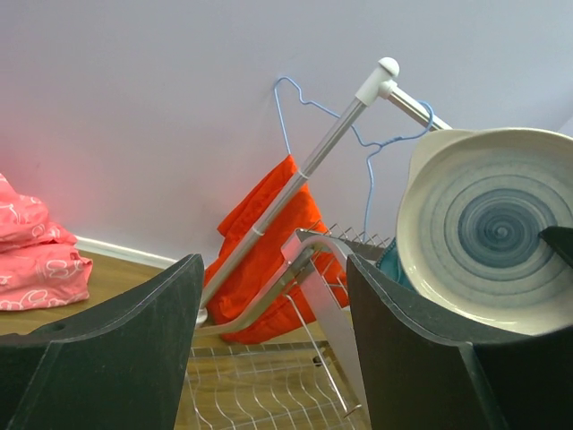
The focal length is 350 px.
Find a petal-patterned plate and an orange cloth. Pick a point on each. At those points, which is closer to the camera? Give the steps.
Petal-patterned plate: pixel (484, 190), depth: about 32.2 cm
Orange cloth: pixel (263, 260), depth: about 60.9 cm
Depths: 32.2 < 60.9
Answer: petal-patterned plate
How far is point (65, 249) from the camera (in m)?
0.562
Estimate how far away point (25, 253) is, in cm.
52.1
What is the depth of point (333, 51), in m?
0.599
